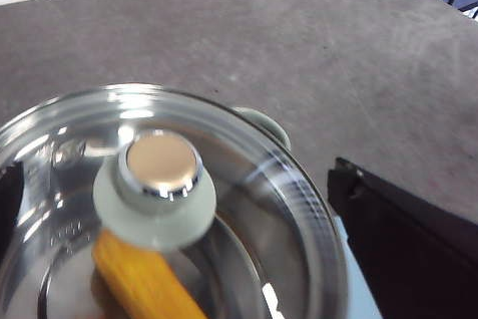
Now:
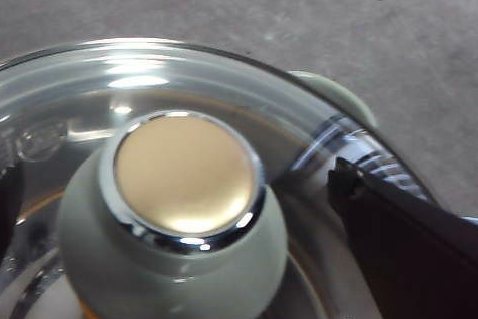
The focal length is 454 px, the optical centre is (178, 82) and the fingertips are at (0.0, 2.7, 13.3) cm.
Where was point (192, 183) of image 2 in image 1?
[165, 168]
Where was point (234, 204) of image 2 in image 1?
[185, 178]
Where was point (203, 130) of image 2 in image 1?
[173, 142]
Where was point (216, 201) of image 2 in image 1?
[176, 176]
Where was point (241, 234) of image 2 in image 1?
[187, 193]
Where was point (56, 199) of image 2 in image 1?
[80, 191]
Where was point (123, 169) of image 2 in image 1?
[131, 160]
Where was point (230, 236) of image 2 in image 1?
[182, 193]
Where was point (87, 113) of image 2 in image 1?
[101, 134]
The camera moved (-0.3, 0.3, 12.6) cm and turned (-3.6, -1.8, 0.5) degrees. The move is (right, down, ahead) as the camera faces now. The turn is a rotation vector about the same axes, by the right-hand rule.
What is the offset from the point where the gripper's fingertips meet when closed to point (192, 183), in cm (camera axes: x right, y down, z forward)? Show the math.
Match in image 1: (165, 168)
Lens distortion: small
Corrected for the turn = (165, 168) rotated by (3.6, 1.8, -0.5) degrees = (180, 139)
Parallax in y = 139 - 183 = -44 px
Pixels from centre = 139 - 82 = 57 px
Depth = (focal length × move down - pixels from centre × move ahead) / parallax = (454 × 0.3 - 57 × 12.6) / (-44) = (136.2 - 718.2) / (-44) = -582 / (-44) = 13.2 cm
Right of the camera = (x - centre x) × depth / focal length = (192 - 178) × 13.2 / 454 = 0.4 cm
Down from the camera = (y - centre y) × depth / focal length = (183 - 82) × 13.2 / 454 = 2.9 cm
From the fingertips = (right, down, depth) - fingertips = (0.4, 2.9, 13.2) - (0.0, 2.7, 13.3) = (0.4, 0.2, -0.1) cm
Would the fingertips close on that exact spot? yes
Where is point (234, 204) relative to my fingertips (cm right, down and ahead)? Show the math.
Match in image 1: (185, 178)
Lens distortion: small
Corrected for the turn = (185, 178) rotated by (3.6, 1.8, -0.5) degrees = (200, 149)
Parallax in y = 149 - 204 = -55 px
Pixels from centre = 149 - 82 = 67 px
Depth = (focal length × move down - pixels from centre × move ahead) / parallax = (454 × 0.3 - 67 × 12.6) / (-55) = (136.2 - 844.2) / (-55) = -708 / (-55) = 12.9 cm
Right of the camera = (x - centre x) × depth / focal length = (234 - 178) × 12.9 / 454 = 1.6 cm
Down from the camera = (y - centre y) × depth / focal length = (204 - 82) × 12.9 / 454 = 3.5 cm
From the fingertips = (right, down, depth) - fingertips = (1.6, 3.5, 12.9) - (0.0, 2.7, 13.3) = (1.6, 0.8, -0.4) cm
Would the fingertips close on that exact spot? yes
